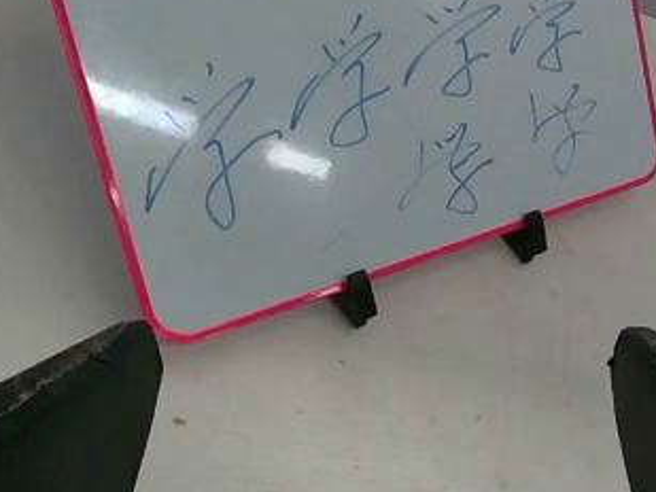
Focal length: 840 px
Depth to the whiteboard at x=342, y=51, please. Measure in m. Number only.
Answer: 0.515
Depth to point x=32, y=37, please. Measure in m. Number only.
Answer: 0.610
Depth to point x=143, y=126, please. Measure in m. Number only.
Answer: 0.468
Depth to point x=217, y=20, please. Measure in m. Number only.
Answer: 0.482
